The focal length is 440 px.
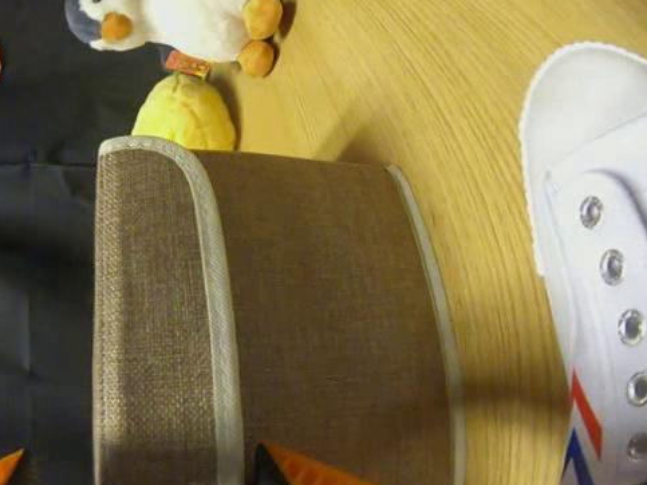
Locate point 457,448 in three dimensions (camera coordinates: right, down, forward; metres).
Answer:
(0.083, 0.116, 0.204)

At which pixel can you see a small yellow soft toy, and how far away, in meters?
[184,113], 0.453 meters

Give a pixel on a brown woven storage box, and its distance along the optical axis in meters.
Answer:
(338, 311), 0.202 meters

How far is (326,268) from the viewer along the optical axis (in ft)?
0.691

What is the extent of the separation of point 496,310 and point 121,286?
0.174 m

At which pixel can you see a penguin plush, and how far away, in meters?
(177, 10), 0.352 meters

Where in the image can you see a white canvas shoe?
(646,311)

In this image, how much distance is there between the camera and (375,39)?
27.5 cm

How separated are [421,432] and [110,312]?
159 mm

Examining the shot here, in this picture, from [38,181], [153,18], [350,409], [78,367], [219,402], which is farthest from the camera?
[38,181]

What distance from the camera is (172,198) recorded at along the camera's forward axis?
6.67 inches

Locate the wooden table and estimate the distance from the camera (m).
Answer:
(445, 43), 0.222 m

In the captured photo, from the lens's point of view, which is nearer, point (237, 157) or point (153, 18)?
point (237, 157)

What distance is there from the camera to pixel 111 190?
16.3 centimetres

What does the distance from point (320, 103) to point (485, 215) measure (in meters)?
0.191

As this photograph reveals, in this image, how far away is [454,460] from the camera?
0.201 m

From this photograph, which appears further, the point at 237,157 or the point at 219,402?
the point at 237,157

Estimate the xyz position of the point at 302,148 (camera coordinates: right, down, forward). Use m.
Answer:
(-0.015, -0.094, 0.383)

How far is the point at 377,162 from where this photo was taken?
29.2 cm

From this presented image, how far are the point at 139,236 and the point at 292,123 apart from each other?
0.271 meters

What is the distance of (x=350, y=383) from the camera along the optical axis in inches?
7.39

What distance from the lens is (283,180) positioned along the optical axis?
22.6 cm
